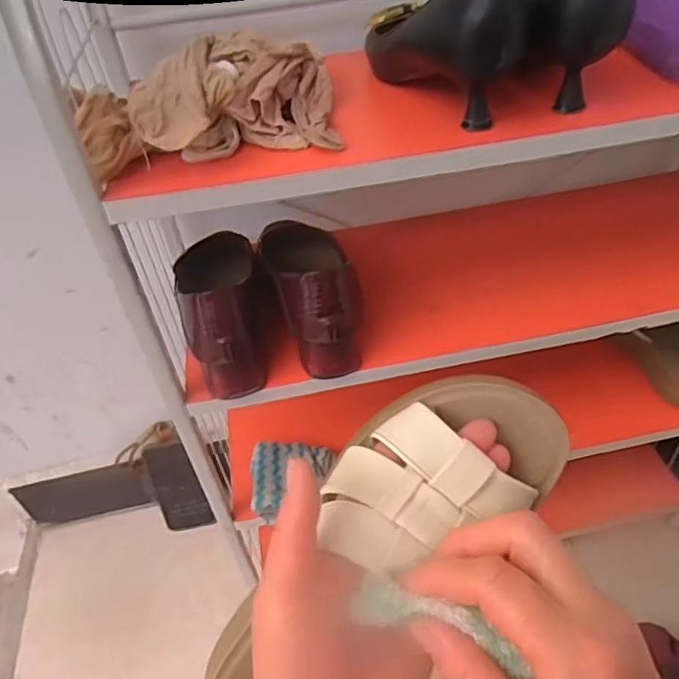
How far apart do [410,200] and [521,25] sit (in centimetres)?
35.4

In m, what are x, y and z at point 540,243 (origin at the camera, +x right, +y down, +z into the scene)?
(0.219, -0.104, 0.630)

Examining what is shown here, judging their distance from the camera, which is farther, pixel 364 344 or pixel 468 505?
pixel 364 344

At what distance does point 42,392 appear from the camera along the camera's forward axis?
0.786 m

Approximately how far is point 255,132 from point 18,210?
0.380 m

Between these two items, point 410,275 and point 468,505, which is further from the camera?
point 410,275

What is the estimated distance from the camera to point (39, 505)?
919 millimetres

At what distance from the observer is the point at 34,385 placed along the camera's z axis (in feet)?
2.548

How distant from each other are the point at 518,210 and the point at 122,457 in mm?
658

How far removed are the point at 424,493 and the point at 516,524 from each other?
5.3 centimetres

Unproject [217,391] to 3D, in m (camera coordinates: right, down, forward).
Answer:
(-0.103, 0.044, 0.488)

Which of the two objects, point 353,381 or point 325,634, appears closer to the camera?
point 325,634

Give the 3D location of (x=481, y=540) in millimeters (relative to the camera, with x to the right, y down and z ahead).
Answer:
(59, 84, 241)

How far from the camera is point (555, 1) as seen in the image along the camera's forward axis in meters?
0.369

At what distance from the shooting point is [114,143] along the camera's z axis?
37.7 centimetres

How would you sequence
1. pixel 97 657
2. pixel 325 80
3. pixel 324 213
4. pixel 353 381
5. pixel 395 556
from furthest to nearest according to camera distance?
pixel 97 657
pixel 324 213
pixel 353 381
pixel 325 80
pixel 395 556

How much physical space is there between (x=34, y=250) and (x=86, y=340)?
147mm

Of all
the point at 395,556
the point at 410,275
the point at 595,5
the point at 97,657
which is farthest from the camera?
the point at 97,657

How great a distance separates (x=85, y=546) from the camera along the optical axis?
91.9 centimetres

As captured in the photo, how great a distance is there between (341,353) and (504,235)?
0.282 metres

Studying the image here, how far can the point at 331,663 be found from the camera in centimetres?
22.7

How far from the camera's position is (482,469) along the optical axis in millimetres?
281

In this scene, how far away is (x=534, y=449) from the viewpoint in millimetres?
302
